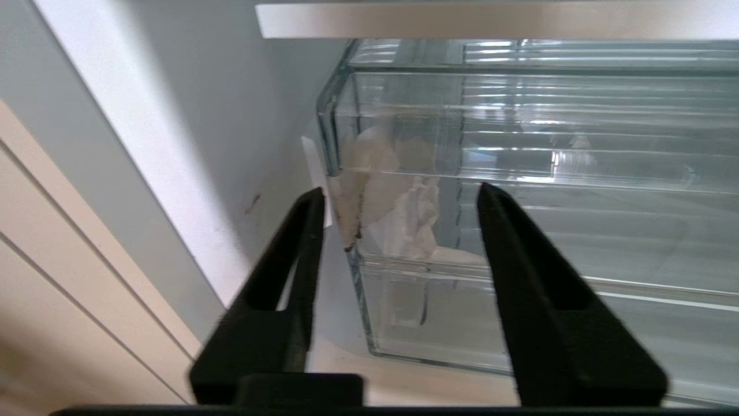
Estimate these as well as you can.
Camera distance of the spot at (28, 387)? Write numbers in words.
thirty-six centimetres
